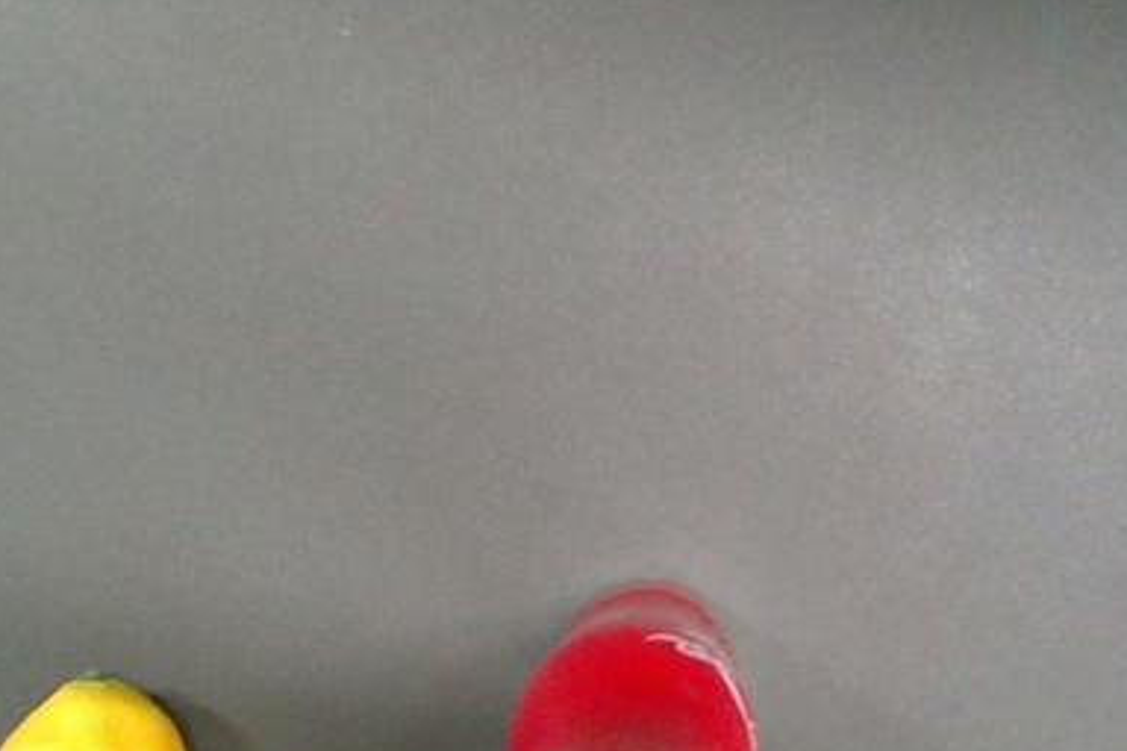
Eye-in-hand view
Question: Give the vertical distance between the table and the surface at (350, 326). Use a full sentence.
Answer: Measured up from the table, the surface at (350, 326) is at 0.00 m.

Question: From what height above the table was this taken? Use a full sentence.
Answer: The lens's height over the table is 0.33 m.

